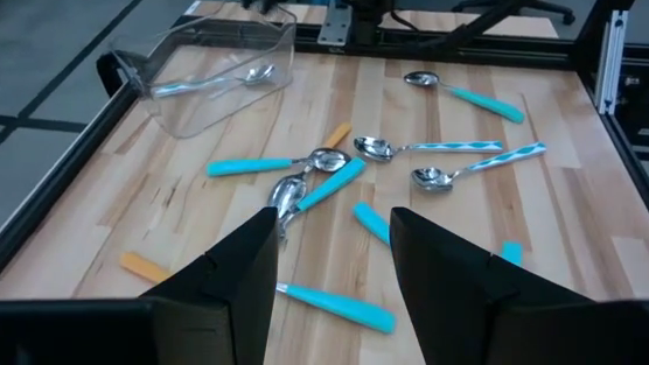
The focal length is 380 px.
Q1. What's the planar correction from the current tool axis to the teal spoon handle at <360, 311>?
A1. 4.7 centimeters right, then 20.9 centimeters down

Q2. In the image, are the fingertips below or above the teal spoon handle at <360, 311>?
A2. above

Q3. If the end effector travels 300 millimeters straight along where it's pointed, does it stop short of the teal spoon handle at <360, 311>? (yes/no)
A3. no

